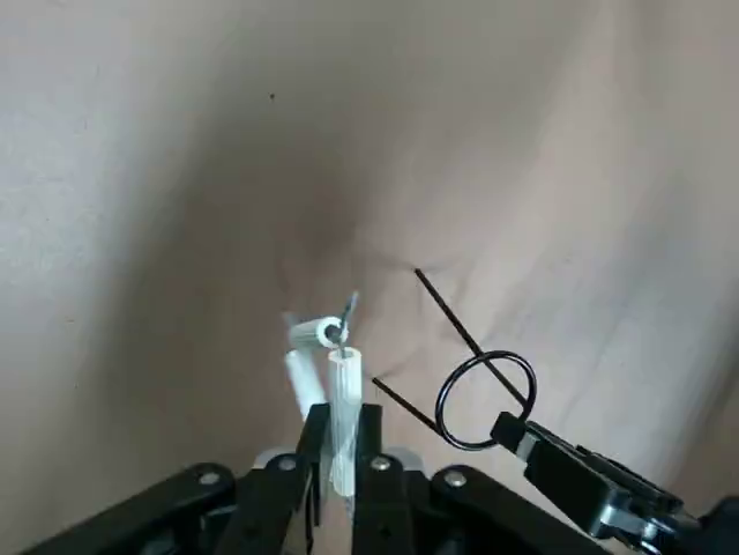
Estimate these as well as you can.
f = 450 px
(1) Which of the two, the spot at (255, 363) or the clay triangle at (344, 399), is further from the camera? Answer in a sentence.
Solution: That would be the spot at (255, 363).
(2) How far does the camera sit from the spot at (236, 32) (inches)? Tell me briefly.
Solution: Depth: 12.4 inches.
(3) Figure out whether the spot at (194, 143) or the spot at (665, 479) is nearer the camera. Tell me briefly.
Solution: Going with the spot at (194, 143).
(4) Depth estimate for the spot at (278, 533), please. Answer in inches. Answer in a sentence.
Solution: That's 3.2 inches.
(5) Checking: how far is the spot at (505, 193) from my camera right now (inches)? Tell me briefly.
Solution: Close to 16.4 inches.
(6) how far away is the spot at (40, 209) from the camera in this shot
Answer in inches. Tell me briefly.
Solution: Roughly 12.4 inches from the viewpoint.
